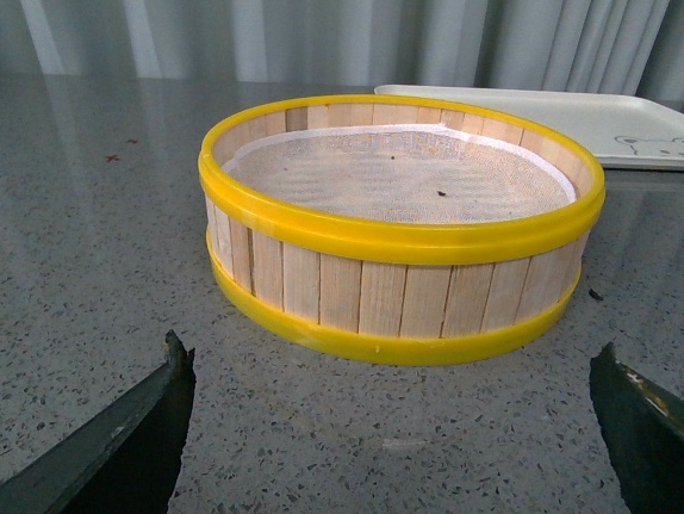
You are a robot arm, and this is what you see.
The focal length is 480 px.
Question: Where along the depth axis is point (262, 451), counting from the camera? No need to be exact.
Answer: around 167 millimeters

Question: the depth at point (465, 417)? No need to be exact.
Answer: around 184 millimeters

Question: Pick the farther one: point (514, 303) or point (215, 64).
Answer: point (215, 64)

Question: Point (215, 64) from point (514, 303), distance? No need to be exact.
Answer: around 669 millimeters

